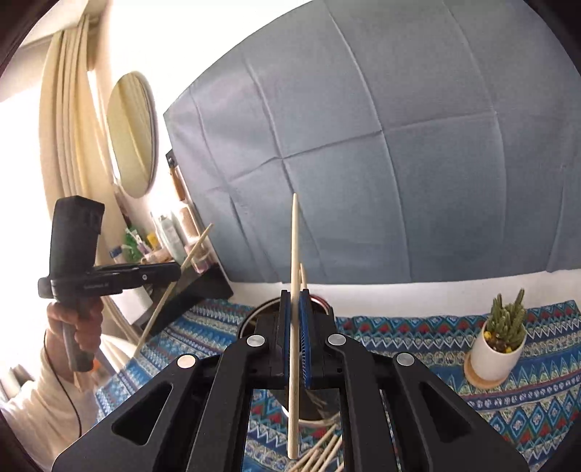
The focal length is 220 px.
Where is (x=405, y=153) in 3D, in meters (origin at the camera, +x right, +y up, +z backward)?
(0.188, 0.144, -0.311)

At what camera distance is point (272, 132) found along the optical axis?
41.6 cm

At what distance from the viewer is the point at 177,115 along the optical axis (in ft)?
1.73

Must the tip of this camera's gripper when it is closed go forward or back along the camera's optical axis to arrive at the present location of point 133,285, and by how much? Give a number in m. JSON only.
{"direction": "forward", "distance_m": 0.046}

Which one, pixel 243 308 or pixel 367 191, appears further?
pixel 243 308

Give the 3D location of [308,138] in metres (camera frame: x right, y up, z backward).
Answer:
(0.034, 0.193, -0.385)

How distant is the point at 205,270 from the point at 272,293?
0.24m

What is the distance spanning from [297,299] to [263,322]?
0.03 meters

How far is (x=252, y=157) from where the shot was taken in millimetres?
468

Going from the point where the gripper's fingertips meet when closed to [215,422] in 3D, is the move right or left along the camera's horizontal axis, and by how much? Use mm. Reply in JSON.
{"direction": "left", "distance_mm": 21}

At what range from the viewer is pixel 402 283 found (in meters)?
0.42

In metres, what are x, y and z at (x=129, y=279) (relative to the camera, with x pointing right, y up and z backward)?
(-0.154, -0.036, -0.172)

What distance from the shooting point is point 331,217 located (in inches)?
17.30

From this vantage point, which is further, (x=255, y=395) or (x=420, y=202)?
(x=420, y=202)

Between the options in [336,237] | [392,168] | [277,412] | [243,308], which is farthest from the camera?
[243,308]

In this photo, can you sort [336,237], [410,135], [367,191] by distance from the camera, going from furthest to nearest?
1. [336,237]
2. [367,191]
3. [410,135]

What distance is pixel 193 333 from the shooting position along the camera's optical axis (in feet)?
1.68

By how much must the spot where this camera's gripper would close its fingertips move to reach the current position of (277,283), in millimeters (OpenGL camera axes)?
(-35, -82, -495)

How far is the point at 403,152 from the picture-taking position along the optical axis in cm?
31.1

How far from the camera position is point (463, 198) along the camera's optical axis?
285 mm

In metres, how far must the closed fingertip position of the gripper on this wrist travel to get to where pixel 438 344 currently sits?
0.30

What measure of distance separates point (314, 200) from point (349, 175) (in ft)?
0.30

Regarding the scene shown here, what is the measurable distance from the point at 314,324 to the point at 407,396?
0.168ft

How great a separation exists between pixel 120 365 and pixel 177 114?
2.567 feet

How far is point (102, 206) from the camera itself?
0.687 ft

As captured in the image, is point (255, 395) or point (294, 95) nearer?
point (255, 395)

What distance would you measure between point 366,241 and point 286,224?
0.602ft
